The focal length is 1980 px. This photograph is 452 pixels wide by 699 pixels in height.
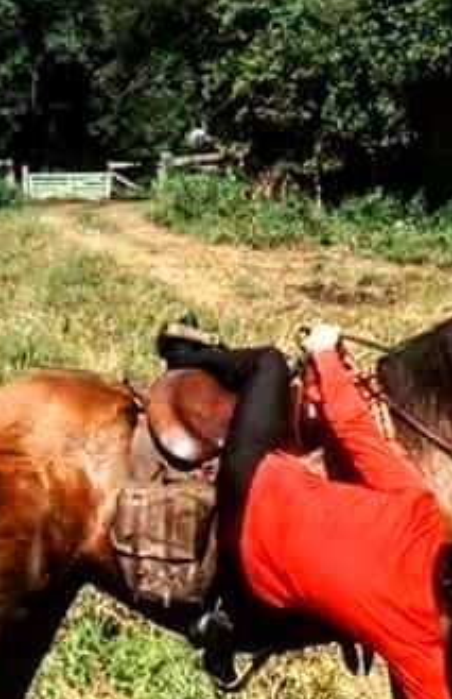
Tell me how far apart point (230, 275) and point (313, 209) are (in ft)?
22.8

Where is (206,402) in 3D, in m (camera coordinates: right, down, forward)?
(-0.06, 0.16, 5.81)

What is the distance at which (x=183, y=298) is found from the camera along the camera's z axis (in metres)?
18.1

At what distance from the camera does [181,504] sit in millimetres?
5593

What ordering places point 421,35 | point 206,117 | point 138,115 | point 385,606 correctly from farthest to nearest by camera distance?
1. point 138,115
2. point 206,117
3. point 421,35
4. point 385,606

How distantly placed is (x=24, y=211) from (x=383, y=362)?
27659mm

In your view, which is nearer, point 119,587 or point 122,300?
point 119,587

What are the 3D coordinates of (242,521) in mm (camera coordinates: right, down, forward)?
(46, 470, 5390)

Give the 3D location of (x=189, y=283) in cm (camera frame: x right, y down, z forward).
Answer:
(-36, -66, 2002)

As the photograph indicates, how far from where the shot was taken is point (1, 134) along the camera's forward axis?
52.2 m

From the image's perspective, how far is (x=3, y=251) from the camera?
21848 millimetres

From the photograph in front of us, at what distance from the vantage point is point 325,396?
559cm

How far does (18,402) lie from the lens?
5824 mm

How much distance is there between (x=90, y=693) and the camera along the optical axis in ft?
23.6

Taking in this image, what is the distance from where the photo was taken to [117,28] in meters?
37.3

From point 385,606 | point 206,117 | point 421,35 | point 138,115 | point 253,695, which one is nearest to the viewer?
point 385,606

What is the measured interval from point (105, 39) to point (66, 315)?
2492cm

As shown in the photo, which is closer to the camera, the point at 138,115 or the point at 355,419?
the point at 355,419

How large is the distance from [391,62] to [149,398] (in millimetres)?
23453

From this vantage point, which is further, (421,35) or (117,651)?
(421,35)

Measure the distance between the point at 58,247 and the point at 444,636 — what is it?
699 inches

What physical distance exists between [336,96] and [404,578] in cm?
2493

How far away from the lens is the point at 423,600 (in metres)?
5.02
